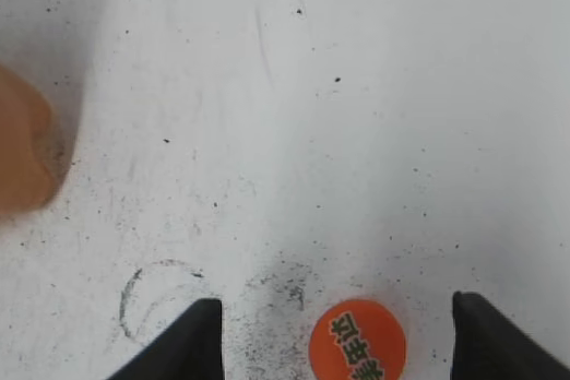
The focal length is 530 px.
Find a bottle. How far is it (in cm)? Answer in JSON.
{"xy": [19, 151], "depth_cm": 15.5}
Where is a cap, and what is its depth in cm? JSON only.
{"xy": [357, 351], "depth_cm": 15.4}
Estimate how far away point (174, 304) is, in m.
0.173
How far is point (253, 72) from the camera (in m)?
0.183
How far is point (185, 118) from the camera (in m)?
0.182
